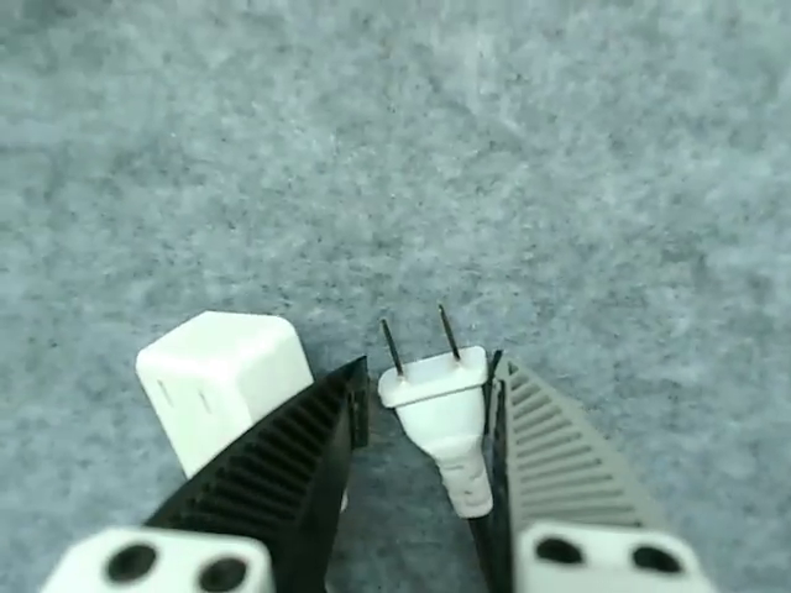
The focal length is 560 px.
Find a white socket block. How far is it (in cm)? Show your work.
Location: (220, 374)
Edge pixels: (159, 418), (295, 330)
Size in the image = √((295 − 159)² + (418 − 330)²) = 162 px
Actual size ≈ 3.3 cm
Depth = focal length × actual size ÷ size in the image = 560 × 3.3 ÷ 162 = 11.4 cm
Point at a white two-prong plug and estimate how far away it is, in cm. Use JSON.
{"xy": [439, 405], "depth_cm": 11.9}
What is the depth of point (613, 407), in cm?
13.3
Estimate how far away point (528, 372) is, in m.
0.116
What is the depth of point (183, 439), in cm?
11.6
